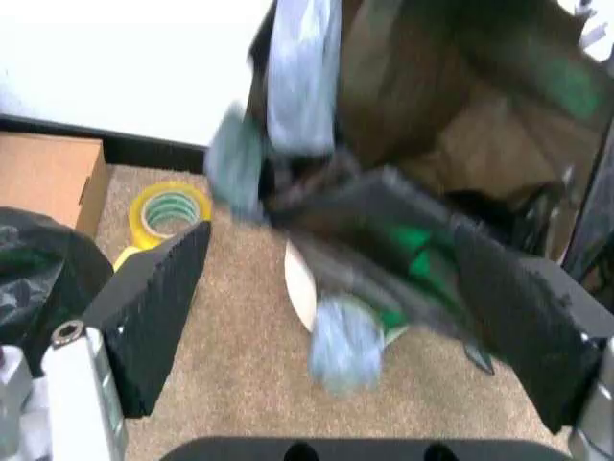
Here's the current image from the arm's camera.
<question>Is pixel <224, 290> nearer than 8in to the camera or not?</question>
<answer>no</answer>
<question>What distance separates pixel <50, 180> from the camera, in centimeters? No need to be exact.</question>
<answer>46</answer>
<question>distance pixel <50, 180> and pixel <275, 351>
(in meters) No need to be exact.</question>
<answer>0.39</answer>
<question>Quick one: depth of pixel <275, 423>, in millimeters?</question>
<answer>399</answer>
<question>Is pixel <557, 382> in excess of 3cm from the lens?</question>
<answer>yes</answer>
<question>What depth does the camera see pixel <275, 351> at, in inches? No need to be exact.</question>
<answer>18</answer>
